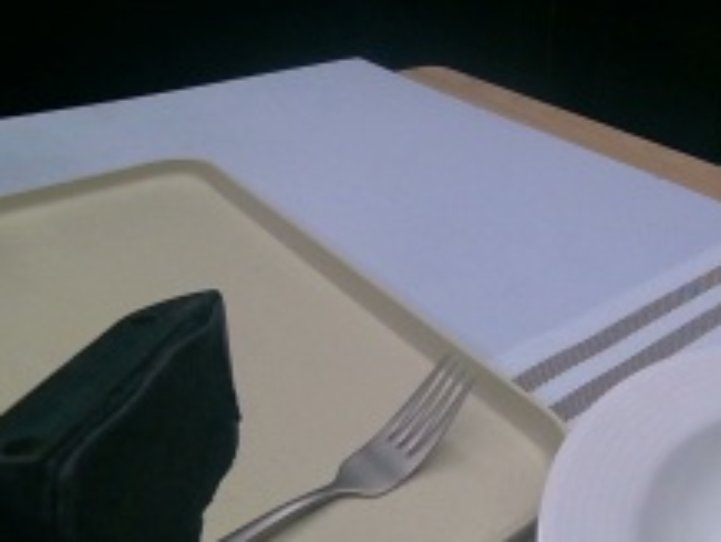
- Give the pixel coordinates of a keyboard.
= Not in view
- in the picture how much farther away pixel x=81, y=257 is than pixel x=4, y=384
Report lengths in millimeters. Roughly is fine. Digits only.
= 99
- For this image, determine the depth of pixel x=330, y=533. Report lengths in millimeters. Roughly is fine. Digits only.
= 244
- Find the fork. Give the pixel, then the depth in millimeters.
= x=363, y=467, 267 mm
